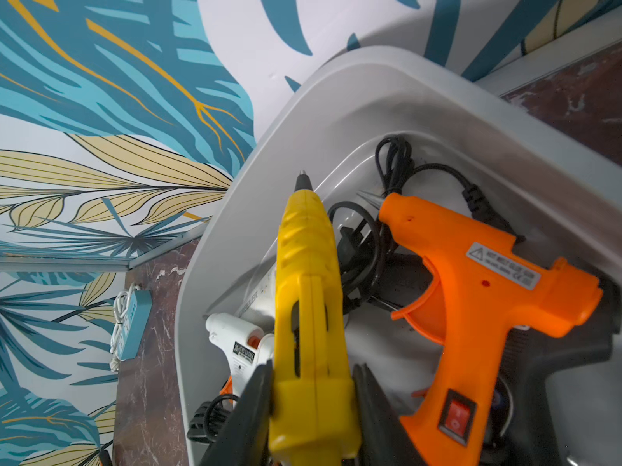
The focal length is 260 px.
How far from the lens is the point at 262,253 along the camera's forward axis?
307 mm

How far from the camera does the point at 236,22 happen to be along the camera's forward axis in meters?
0.159

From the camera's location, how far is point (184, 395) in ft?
0.842

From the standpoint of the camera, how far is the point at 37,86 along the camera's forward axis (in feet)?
0.636

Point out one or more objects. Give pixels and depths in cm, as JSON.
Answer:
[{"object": "orange plastic glue gun", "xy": [481, 290], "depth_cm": 12.3}]

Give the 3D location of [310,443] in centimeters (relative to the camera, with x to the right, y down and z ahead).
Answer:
(0.0, 5.4, 7.3)

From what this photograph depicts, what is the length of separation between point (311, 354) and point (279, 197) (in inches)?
7.45

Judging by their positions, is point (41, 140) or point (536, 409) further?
point (41, 140)

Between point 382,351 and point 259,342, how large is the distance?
10.3cm

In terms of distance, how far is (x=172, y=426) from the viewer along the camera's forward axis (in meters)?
0.467

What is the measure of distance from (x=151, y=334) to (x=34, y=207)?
0.314 meters

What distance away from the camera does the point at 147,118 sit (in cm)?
23.4

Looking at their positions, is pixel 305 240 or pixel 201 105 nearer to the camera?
pixel 305 240

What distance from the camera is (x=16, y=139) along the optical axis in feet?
0.811

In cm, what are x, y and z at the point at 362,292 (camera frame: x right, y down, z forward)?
(3.8, 4.1, 19.6)

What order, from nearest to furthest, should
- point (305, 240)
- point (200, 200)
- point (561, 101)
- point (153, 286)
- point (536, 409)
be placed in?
point (305, 240) < point (536, 409) < point (561, 101) < point (200, 200) < point (153, 286)

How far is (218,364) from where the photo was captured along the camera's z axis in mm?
288

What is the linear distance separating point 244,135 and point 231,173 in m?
0.080
